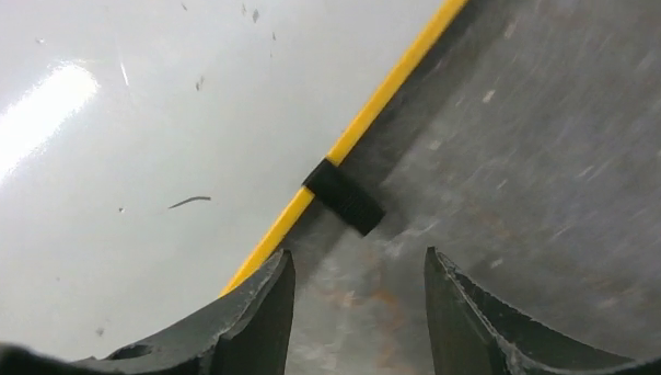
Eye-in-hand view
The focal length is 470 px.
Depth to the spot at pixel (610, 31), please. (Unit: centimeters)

16.6

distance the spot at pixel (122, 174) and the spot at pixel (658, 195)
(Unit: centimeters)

18.6

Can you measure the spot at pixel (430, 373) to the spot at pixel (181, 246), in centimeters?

10.3

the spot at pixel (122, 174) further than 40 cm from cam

No

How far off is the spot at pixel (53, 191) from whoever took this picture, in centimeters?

16.8

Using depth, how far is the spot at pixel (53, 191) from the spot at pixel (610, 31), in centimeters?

20.4

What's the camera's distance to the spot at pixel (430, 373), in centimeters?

17.3

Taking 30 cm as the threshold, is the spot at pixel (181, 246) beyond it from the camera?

No

